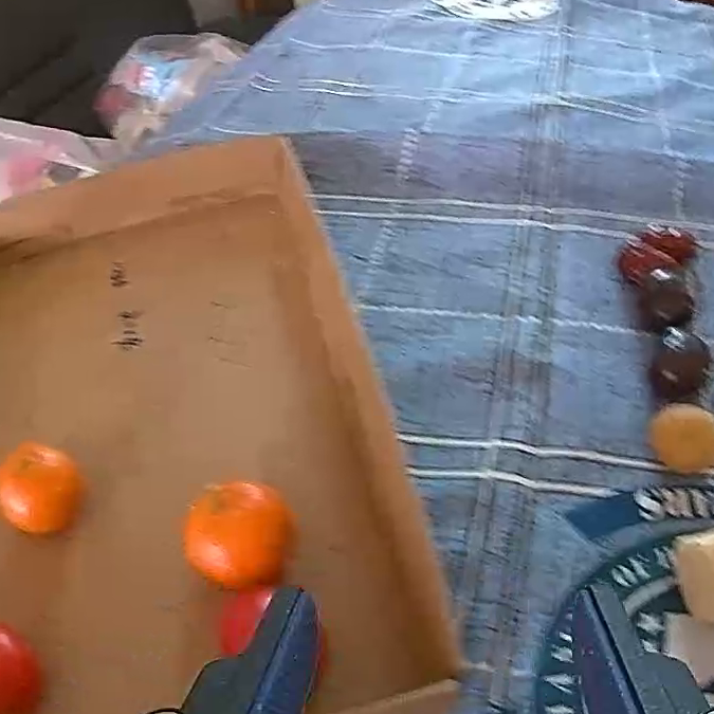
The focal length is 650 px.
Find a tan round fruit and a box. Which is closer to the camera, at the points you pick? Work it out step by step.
Tan round fruit: pixel (689, 438), depth ≈ 22.7 cm
Box: pixel (160, 318), depth ≈ 28.3 cm
Compare the depths: 22.7 < 28.3
Closer to the camera: tan round fruit
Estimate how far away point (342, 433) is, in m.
0.247
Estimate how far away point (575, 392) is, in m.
0.261
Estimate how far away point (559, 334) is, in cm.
28.0
